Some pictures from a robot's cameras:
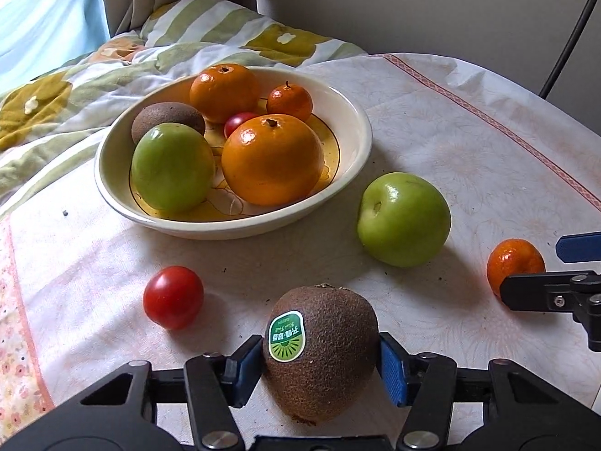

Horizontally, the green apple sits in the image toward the right.
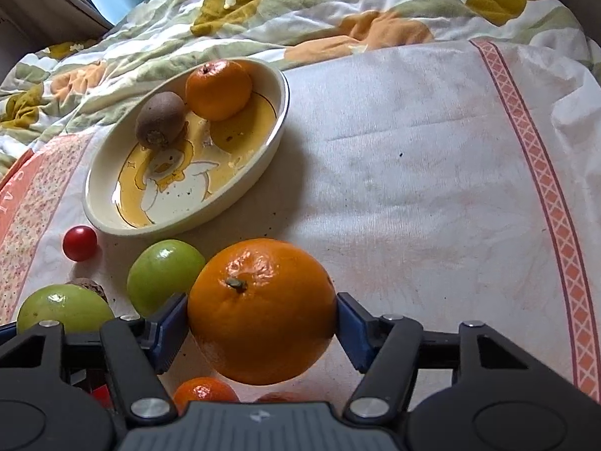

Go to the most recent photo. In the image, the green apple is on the left.
